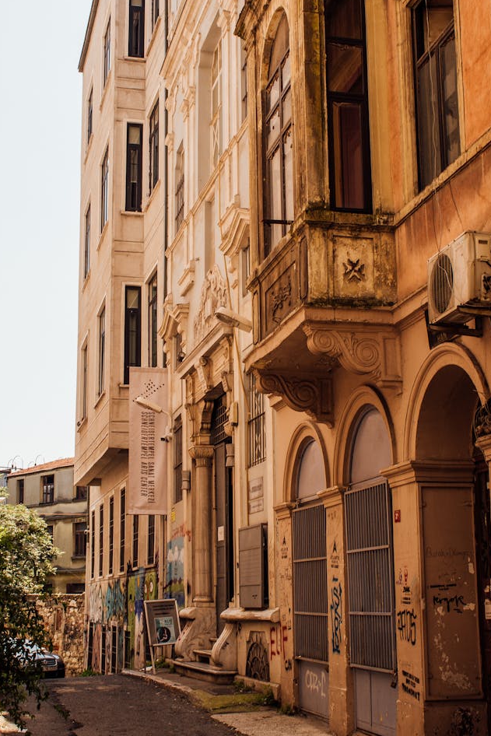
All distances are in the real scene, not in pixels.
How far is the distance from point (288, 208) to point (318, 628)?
189 inches

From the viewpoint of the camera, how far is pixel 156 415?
884 inches

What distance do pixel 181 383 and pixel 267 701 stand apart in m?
8.71

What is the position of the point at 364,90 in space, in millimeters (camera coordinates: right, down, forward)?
(1193, -2781, 10749)

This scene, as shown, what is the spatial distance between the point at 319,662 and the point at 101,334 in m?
18.4

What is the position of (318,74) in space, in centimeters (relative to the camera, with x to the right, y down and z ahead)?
(73, -295, 1076)

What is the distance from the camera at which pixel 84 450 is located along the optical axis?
31.3m

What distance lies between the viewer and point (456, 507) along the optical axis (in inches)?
372

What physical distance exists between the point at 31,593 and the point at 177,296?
503 inches

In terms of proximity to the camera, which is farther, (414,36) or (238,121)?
(238,121)

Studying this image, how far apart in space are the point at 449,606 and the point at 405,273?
308cm

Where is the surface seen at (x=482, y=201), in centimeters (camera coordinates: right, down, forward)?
(189, -133, 858)

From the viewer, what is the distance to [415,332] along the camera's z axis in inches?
389

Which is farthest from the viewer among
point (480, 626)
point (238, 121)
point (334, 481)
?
point (238, 121)

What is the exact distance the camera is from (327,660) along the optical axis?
11.9 m

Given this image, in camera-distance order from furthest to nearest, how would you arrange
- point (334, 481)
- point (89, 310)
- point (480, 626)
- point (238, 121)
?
point (89, 310) → point (238, 121) → point (334, 481) → point (480, 626)

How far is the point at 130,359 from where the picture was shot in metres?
27.1

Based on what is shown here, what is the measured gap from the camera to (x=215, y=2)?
64.1ft

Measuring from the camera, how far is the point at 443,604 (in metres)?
9.21

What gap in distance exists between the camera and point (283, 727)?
39.0ft

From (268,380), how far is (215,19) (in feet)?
32.9

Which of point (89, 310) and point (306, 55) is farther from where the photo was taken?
point (89, 310)
